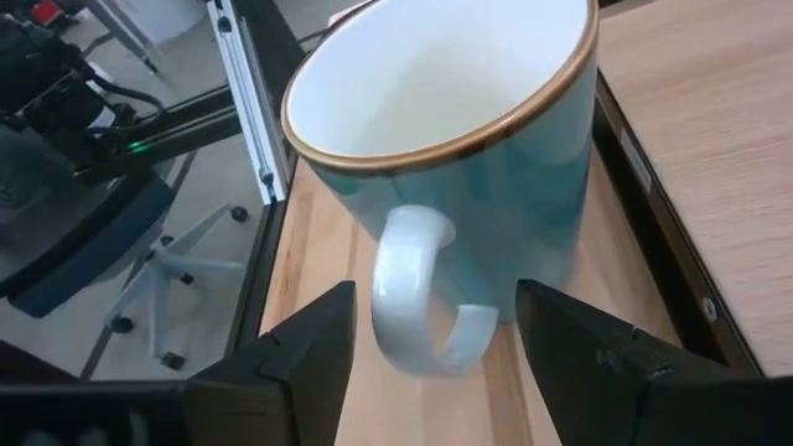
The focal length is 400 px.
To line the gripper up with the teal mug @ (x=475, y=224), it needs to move 11mm right.
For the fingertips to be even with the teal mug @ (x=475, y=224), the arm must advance 10mm.
